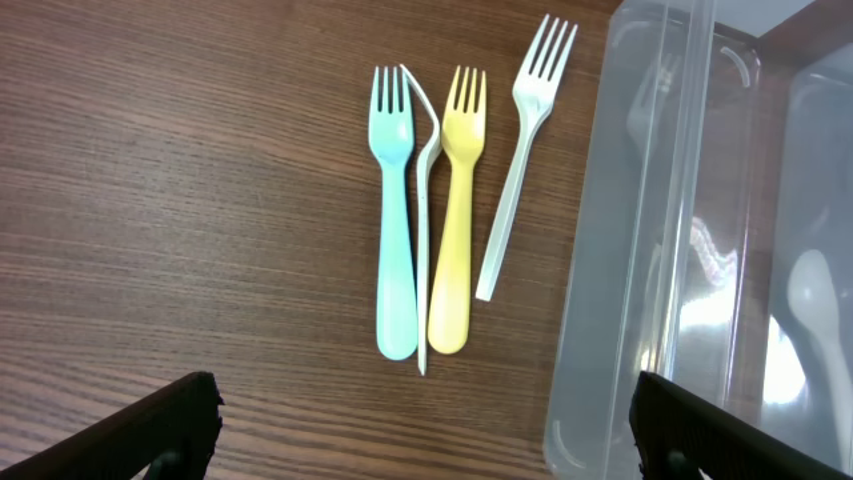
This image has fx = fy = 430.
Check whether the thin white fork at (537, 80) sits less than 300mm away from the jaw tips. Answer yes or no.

Yes

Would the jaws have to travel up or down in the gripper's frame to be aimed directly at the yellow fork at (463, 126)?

Up

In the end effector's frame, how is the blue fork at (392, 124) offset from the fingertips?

Left: 19mm, up: 25mm, forward: 173mm

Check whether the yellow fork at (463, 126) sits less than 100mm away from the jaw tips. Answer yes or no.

No

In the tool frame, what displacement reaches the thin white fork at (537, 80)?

Right: 67mm, up: 45mm, forward: 206mm

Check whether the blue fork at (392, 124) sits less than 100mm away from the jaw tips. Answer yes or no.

No

